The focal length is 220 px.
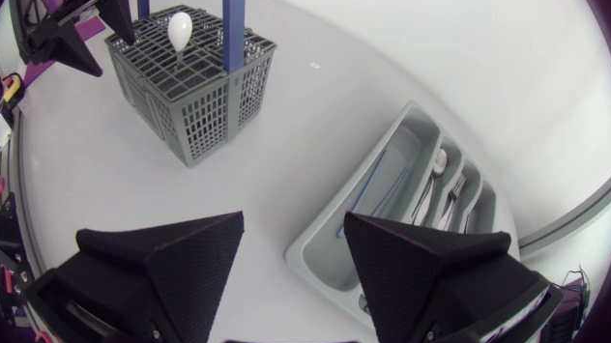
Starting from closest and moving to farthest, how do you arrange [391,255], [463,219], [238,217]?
[391,255] → [238,217] → [463,219]

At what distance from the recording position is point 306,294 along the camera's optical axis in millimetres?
221

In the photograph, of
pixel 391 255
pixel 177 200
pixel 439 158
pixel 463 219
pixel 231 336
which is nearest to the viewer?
pixel 391 255

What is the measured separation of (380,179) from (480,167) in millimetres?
385

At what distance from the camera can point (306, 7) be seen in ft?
1.954

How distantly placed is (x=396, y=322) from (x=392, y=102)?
18.36 inches

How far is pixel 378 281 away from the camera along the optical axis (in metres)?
0.075

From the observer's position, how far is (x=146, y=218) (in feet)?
0.671

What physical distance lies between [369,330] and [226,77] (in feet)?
1.081

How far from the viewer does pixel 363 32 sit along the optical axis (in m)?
0.561

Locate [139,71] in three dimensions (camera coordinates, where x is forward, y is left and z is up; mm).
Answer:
(156, 165, 97)

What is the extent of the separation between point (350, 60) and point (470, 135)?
0.424 m

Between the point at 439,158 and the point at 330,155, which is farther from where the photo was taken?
the point at 439,158

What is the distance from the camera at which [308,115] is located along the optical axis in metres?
0.351

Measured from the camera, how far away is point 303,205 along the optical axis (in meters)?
0.273

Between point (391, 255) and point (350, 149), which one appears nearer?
point (391, 255)

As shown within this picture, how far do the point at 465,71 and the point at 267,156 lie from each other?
58.3 centimetres

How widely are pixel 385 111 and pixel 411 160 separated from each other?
119 mm

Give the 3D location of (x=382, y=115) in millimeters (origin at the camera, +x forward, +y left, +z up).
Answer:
(410, -154, 110)

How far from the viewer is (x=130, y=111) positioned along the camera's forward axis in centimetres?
25.7

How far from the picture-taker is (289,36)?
1.558 feet

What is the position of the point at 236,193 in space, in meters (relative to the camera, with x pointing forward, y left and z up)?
(0.255, 0.083, -0.027)

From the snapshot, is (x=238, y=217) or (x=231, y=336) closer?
(x=238, y=217)
